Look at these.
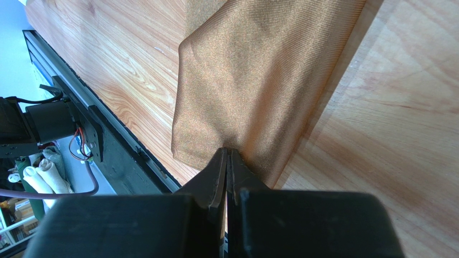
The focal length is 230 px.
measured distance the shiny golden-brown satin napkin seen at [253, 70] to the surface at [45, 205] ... 0.910 metres.
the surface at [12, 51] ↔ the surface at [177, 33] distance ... 0.619 metres.
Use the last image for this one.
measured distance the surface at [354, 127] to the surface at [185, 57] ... 0.111 metres.
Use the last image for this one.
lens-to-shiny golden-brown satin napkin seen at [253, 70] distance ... 0.124 metres.
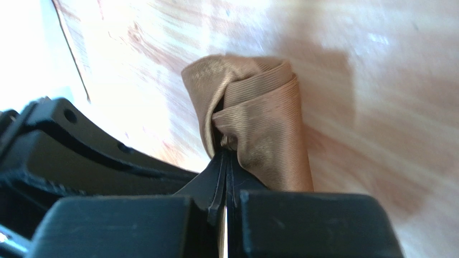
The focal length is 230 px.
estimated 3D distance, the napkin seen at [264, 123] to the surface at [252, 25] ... 0.051 metres.
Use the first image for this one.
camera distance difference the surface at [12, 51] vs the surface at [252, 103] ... 0.414 metres.
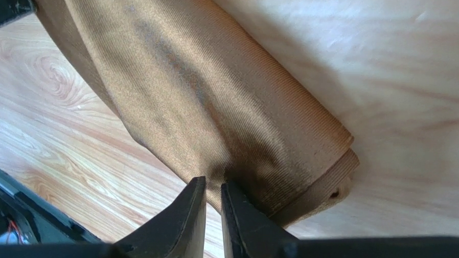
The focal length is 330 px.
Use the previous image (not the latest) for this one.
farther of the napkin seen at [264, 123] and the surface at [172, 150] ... The surface at [172, 150].
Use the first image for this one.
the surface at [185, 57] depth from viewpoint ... 0.156 metres.
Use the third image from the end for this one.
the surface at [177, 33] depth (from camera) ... 0.164 metres.
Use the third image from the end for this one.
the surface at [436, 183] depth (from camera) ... 0.087 metres.
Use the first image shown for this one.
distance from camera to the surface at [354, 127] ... 0.102 metres.
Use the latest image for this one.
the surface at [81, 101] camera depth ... 0.218 metres.
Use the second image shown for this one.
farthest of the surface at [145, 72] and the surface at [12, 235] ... The surface at [145, 72].
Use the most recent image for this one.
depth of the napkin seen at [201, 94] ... 0.125 metres.
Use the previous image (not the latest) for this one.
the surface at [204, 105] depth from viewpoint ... 0.134 metres.
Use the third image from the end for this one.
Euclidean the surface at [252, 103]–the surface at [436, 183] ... 0.087 metres.
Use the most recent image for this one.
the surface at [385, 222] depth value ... 0.118 metres.
